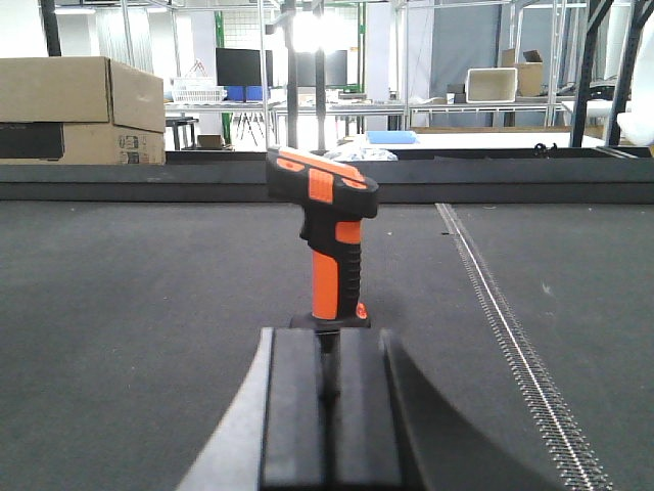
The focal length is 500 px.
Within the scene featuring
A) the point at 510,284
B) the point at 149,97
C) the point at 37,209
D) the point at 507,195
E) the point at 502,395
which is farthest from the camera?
the point at 149,97

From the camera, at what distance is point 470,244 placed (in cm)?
75.2

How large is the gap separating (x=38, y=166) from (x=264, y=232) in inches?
22.04

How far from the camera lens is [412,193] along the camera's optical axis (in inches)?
39.76

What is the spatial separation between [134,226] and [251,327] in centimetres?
47.3

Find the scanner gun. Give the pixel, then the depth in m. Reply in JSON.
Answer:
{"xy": [329, 247], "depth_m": 0.444}

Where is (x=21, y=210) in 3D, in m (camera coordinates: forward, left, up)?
(1.056, 0.625, 0.042)

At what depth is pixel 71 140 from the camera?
1073mm

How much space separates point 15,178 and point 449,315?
965 millimetres

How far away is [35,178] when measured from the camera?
106.7cm

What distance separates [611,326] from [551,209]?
1.554ft

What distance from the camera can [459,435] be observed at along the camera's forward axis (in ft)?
0.270

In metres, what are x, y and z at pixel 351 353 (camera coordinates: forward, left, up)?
(0.106, -0.005, -0.026)

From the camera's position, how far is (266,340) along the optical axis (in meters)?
0.111

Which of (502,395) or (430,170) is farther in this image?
(430,170)

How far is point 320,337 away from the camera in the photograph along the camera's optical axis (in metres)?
0.437

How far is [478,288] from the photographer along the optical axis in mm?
599
